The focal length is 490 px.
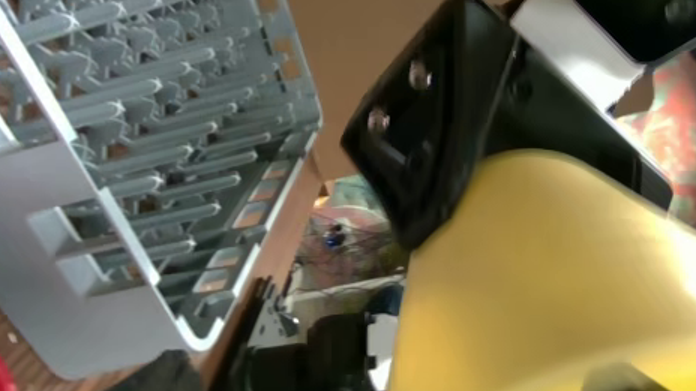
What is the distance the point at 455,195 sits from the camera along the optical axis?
0.110 metres

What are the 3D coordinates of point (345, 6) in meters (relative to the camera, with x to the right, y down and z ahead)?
(-0.002, -0.303, 0.788)

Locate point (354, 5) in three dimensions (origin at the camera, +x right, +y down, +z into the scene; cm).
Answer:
(1.3, -30.5, 78.7)

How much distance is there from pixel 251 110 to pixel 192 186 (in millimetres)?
189

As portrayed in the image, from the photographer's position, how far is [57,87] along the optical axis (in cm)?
38.2

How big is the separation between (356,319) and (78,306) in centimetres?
26.2

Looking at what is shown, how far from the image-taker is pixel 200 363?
493mm

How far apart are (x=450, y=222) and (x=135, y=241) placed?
22.9 cm

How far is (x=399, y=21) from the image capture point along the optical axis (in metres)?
0.788

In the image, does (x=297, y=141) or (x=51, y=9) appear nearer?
(x=51, y=9)

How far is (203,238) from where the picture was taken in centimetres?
46.4

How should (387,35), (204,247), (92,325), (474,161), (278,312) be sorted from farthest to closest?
1. (387,35)
2. (278,312)
3. (204,247)
4. (92,325)
5. (474,161)

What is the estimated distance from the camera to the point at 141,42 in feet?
1.562

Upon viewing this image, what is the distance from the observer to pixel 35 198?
0.905 ft

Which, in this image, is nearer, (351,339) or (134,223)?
(134,223)

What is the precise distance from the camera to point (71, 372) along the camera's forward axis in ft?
1.120

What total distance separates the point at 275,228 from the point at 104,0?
36.7cm

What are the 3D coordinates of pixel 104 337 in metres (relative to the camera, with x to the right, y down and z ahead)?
(-0.154, 0.091, 0.322)

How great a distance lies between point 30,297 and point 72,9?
24.0cm

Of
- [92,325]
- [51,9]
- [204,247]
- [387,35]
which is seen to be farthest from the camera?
[387,35]

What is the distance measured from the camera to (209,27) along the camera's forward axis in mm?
607

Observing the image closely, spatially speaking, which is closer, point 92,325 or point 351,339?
point 92,325

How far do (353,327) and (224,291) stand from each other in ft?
0.524
